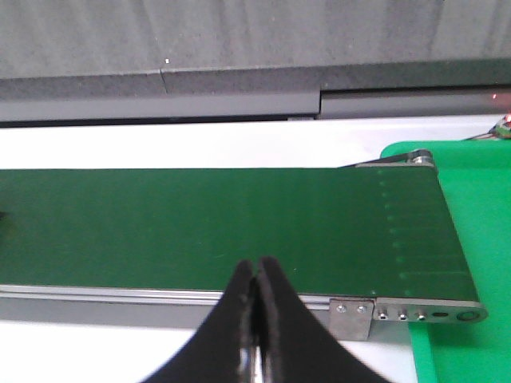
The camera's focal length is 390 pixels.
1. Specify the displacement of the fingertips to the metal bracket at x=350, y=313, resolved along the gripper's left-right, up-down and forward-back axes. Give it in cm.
right 7, down 14, forward 16
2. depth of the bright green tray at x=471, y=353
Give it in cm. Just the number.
33
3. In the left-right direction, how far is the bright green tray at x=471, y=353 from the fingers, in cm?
right 18
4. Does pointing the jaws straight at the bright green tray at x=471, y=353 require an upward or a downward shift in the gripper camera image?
down
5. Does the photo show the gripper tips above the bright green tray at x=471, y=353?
yes
